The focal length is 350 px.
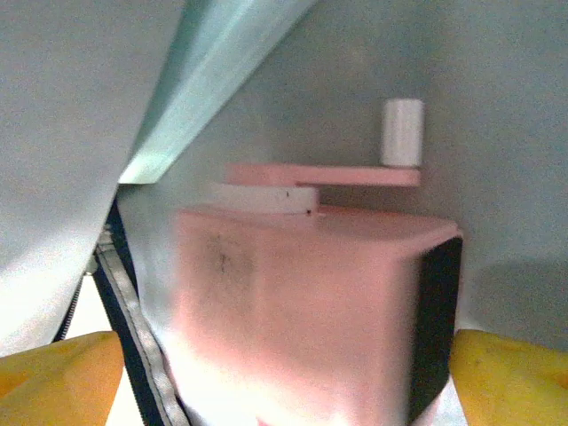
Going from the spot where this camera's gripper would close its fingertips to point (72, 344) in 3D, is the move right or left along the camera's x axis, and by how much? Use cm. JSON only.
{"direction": "left", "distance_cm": 5.0}

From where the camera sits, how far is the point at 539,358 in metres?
0.073

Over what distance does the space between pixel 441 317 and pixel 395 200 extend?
0.119 ft

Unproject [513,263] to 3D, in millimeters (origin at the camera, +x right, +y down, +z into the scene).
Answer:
(60, 12, 91)

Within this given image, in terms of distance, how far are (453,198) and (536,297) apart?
0.032 meters

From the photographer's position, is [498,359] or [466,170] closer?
[498,359]

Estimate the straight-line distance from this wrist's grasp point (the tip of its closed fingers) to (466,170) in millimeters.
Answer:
69

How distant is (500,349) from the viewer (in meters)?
0.078

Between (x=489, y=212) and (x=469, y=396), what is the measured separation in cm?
4.7

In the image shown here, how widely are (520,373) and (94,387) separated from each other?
0.303 feet

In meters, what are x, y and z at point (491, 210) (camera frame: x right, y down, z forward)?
(0.055, -0.002, 0.092)

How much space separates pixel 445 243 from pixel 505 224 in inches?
0.67

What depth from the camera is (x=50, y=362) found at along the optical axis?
72 millimetres

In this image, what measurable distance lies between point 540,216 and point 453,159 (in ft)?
0.083

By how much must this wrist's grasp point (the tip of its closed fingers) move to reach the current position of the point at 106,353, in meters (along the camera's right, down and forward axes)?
(-0.045, -0.001, -0.007)

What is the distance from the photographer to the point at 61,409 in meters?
0.069

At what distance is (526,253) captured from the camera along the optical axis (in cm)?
8.8

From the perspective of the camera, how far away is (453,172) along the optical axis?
97 millimetres

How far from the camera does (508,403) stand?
7.1 centimetres

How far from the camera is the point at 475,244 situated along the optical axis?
0.096m

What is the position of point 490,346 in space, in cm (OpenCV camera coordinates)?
(4.7, 3.0, 7.9)

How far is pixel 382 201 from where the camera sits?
110 millimetres
